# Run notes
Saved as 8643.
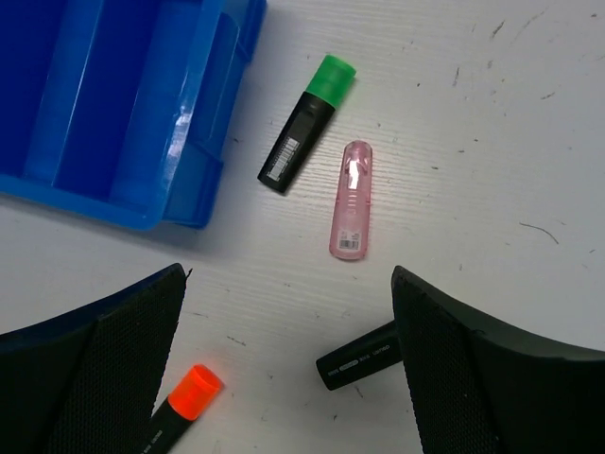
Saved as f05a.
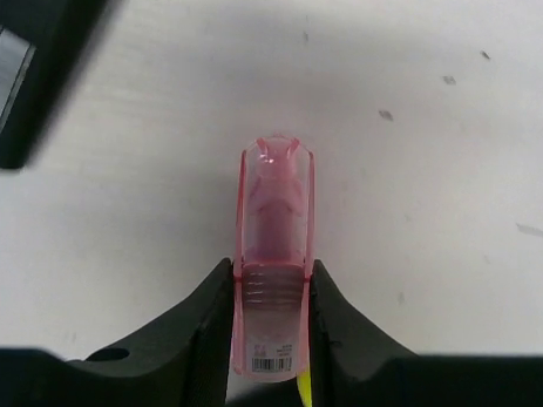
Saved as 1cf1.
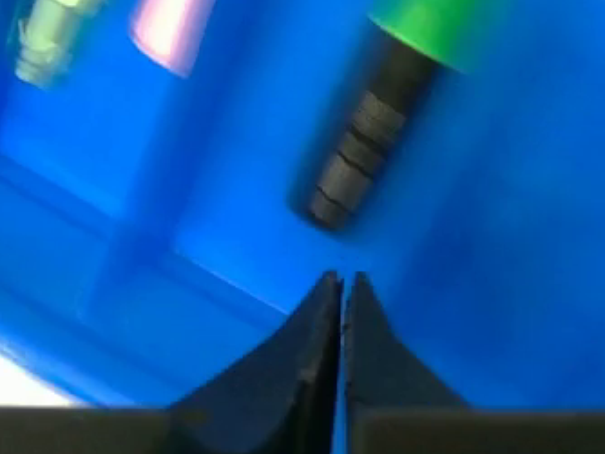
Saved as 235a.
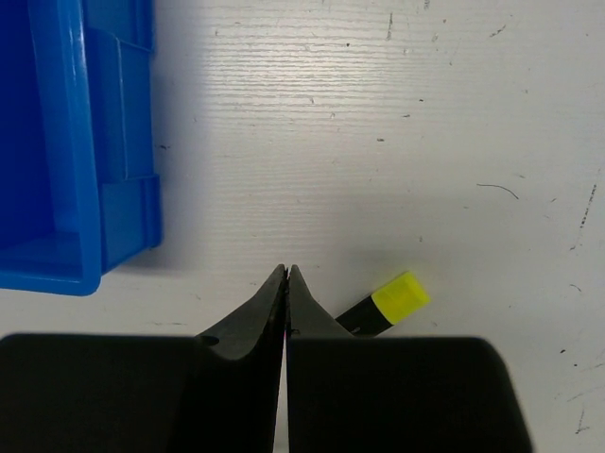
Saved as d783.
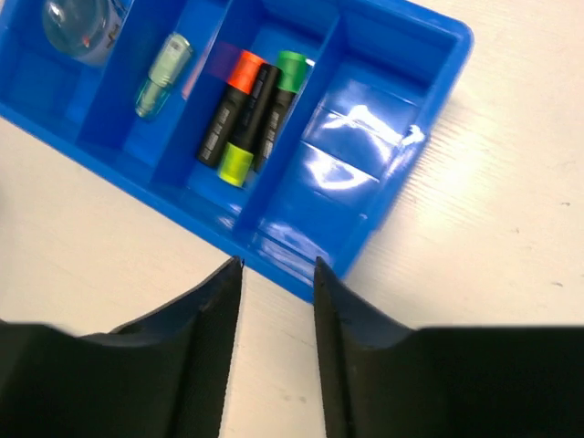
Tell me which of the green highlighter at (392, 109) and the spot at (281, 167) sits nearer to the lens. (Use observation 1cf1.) green highlighter at (392, 109)
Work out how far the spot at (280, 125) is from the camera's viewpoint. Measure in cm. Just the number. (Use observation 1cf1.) 25.5
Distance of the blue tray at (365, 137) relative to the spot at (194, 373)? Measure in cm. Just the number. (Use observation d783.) 26.4
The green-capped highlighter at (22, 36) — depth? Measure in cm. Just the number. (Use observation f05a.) 11.6
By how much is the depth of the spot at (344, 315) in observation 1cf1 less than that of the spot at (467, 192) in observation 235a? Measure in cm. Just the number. 12.4
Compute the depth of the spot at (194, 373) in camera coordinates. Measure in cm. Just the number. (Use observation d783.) 7.8
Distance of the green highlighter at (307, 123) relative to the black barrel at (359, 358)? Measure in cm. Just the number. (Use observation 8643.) 16.9
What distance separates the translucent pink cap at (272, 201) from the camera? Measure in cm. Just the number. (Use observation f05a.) 13.2
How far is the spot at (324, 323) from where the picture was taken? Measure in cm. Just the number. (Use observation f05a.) 9.2
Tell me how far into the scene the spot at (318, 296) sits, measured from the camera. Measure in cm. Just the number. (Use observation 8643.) 27.4
